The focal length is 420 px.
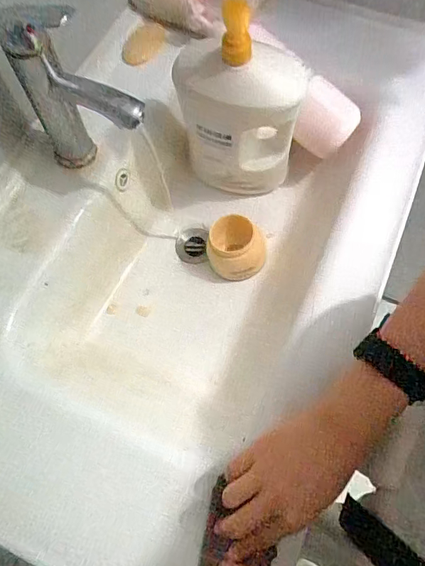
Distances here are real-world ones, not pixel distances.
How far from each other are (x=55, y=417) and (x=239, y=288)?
28.0 cm

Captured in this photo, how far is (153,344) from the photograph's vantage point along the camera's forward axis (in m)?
0.56

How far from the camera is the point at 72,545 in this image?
37.2 centimetres

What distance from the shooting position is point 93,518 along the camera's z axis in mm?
383

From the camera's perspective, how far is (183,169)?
62.4cm

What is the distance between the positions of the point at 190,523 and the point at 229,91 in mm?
425

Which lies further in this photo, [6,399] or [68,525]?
[6,399]

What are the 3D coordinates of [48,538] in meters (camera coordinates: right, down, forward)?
(-0.144, 0.224, 0.374)

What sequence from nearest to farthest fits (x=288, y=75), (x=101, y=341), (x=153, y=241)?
1. (x=288, y=75)
2. (x=101, y=341)
3. (x=153, y=241)

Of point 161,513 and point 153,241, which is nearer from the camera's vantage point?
point 161,513

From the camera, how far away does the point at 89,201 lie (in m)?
0.52

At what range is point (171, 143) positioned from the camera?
0.59 metres

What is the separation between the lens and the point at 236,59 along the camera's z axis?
42.1cm

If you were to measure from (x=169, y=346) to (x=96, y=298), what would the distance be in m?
0.12

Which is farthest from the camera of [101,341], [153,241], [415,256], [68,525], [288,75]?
[415,256]

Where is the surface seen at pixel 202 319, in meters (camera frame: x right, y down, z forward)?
(-0.013, 0.049, 0.574)

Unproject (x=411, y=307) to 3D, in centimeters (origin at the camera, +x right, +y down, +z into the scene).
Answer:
(16.3, 2.0, 34.2)

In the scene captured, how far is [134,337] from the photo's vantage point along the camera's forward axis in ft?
1.83

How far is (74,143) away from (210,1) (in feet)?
0.92

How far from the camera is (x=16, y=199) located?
501mm

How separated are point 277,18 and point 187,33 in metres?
0.16

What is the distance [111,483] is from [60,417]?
0.272ft
